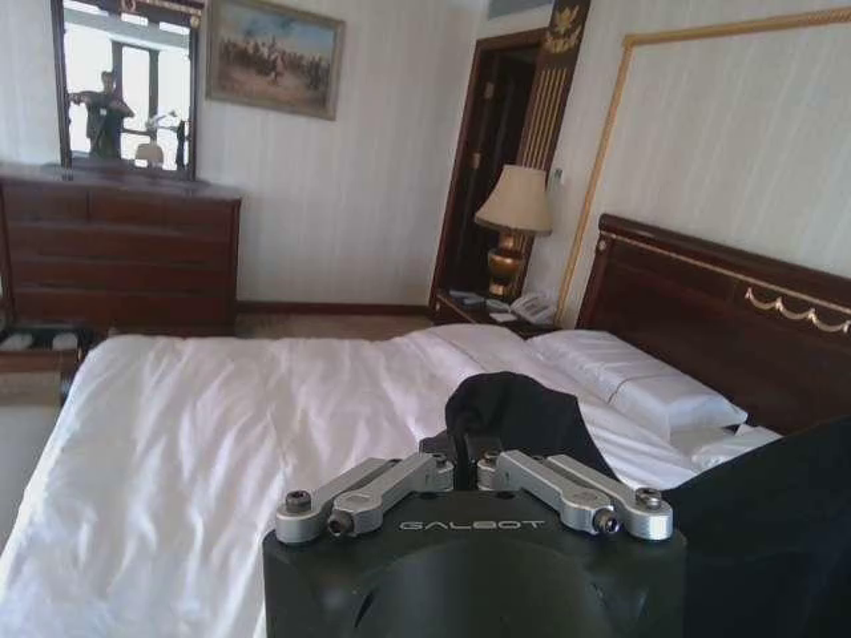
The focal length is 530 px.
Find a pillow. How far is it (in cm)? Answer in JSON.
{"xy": [648, 391], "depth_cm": 186.3}
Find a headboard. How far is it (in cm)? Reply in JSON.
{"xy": [751, 324], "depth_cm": 187.2}
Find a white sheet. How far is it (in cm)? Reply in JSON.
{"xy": [181, 439], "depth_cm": 123.0}
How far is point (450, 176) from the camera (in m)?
3.984
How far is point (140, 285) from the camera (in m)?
2.940
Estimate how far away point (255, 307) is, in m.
3.739
